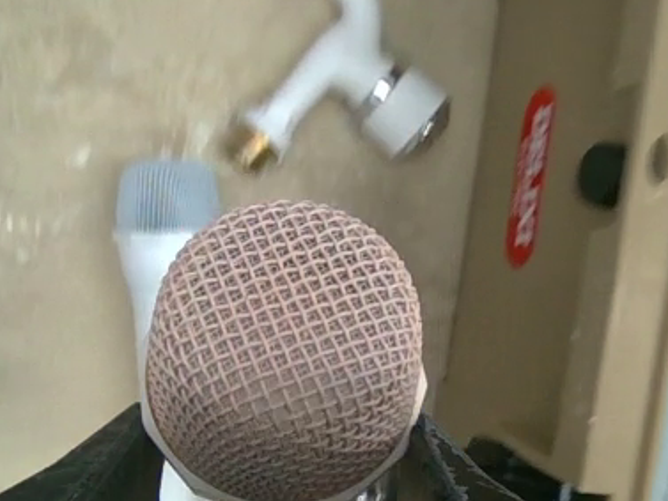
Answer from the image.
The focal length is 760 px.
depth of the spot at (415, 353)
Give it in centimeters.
11.5
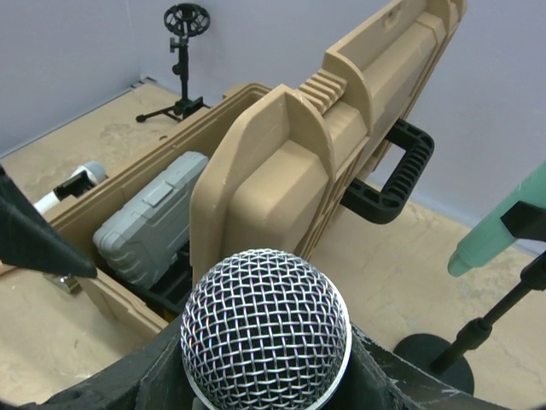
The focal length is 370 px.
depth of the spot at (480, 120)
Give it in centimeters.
55.2
